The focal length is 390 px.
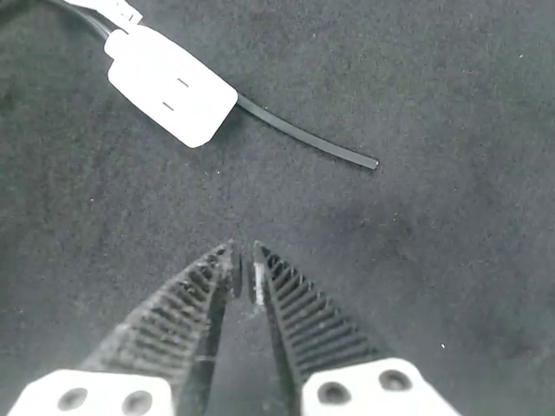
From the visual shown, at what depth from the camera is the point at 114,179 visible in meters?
0.183

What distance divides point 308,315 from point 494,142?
0.166 m

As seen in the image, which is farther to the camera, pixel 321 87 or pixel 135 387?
pixel 321 87

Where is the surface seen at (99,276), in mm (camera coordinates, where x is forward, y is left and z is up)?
(185, 81, -34)

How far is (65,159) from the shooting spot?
17.9cm

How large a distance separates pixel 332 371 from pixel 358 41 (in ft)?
0.538

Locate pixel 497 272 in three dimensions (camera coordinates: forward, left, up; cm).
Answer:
(21.5, -12.2, -3.8)

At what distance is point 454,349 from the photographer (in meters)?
0.215

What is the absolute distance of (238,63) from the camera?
18.7 cm

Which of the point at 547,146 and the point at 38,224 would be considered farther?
the point at 547,146

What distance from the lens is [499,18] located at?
0.203 m

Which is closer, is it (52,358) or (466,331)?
(52,358)

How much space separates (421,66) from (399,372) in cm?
16.6

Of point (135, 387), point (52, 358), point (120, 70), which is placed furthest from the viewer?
point (52, 358)

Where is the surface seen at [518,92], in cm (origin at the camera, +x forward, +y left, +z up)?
(20.8, -12.9, 5.8)

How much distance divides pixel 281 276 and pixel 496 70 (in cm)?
17.1

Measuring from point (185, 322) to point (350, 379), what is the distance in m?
0.039

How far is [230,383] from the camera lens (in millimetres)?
198

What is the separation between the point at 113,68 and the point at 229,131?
56mm

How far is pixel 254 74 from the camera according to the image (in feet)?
0.618

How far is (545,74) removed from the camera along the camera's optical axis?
0.209 metres

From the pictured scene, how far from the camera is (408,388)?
0.251 feet

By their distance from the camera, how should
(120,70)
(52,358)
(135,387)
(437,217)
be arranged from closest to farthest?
(135,387) < (120,70) < (52,358) < (437,217)
